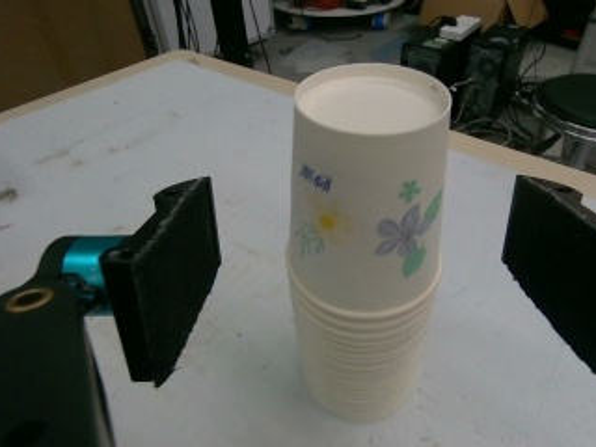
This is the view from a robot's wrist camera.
Query: Which lies at the greater depth: the spot at <593, 384> or the spot at <254, 75>?
Result: The spot at <254, 75>.
Query: How far from the camera would you say the spot at <293, 369> is? Use centimeters.
Result: 26.5 cm.
Query: Which is closer: the spot at <161, 69>, the spot at <513, 84>?
Result: The spot at <161, 69>.
Query: Can you tell me which is farther away, the spot at <246, 382> or the spot at <535, 67>?
Result: The spot at <535, 67>.
